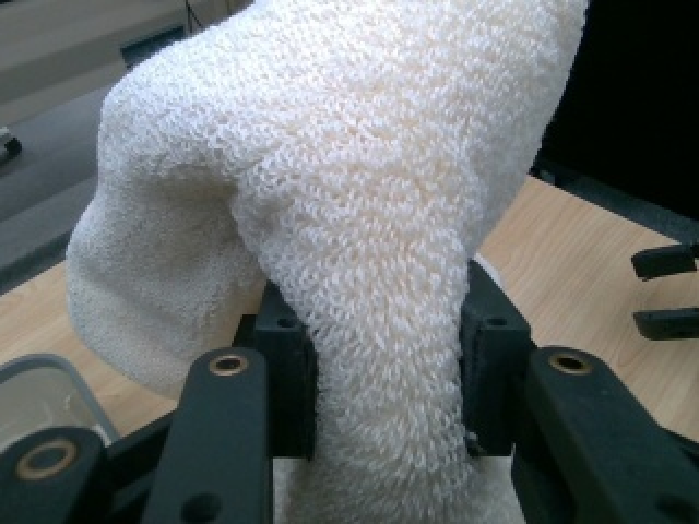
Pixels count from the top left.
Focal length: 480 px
> Where in the image do you see a white terry towel, and how far from the camera (in centimeters)? Format: JSON
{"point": [352, 219], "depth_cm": 8.0}
